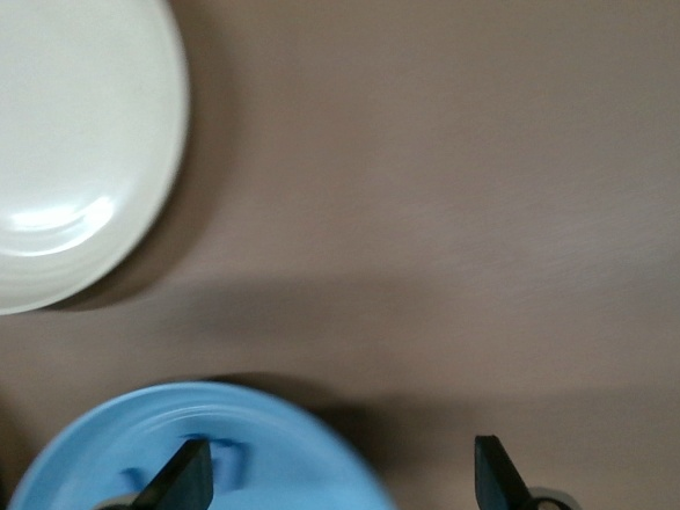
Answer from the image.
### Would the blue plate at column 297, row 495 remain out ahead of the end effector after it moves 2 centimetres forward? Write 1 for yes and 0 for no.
1

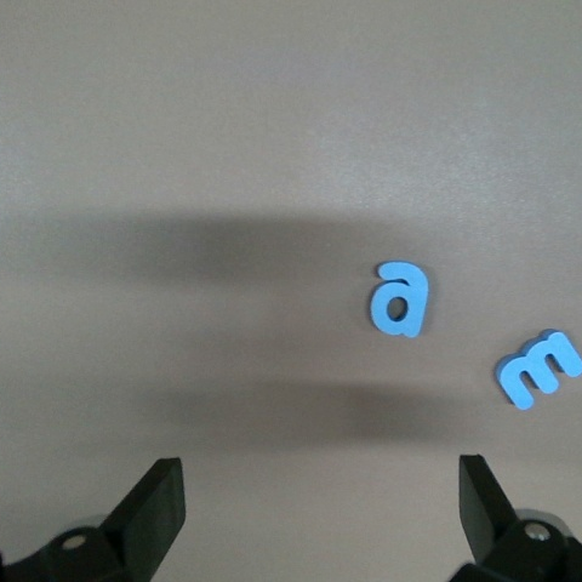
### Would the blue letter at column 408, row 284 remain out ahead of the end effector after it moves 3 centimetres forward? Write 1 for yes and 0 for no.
1

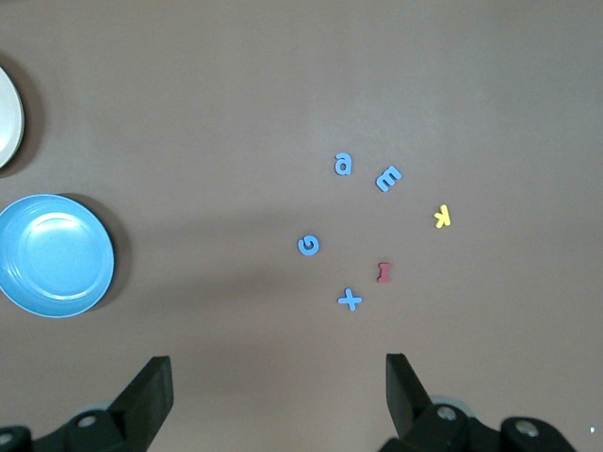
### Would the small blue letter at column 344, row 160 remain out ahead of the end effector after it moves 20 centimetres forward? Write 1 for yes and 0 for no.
1

